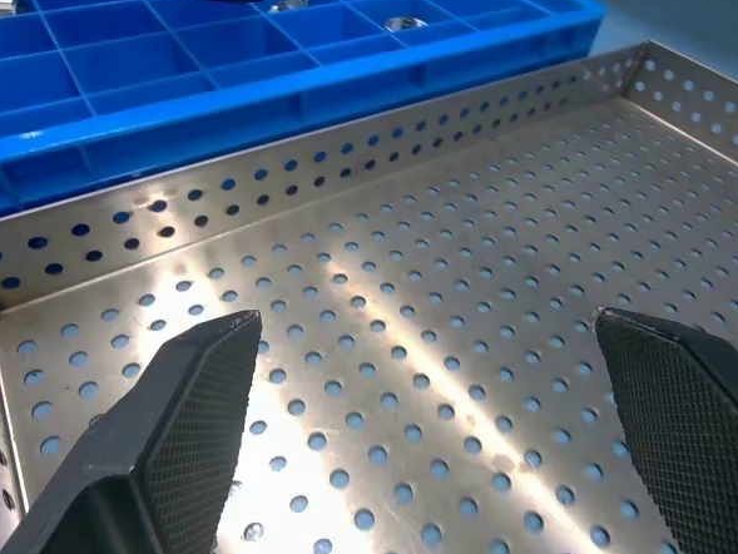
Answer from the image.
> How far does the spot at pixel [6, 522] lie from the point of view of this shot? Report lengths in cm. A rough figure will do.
16 cm
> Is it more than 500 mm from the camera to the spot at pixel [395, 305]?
no
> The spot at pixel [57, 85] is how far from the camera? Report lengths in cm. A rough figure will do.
26 cm
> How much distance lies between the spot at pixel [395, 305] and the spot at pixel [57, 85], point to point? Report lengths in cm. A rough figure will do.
21 cm
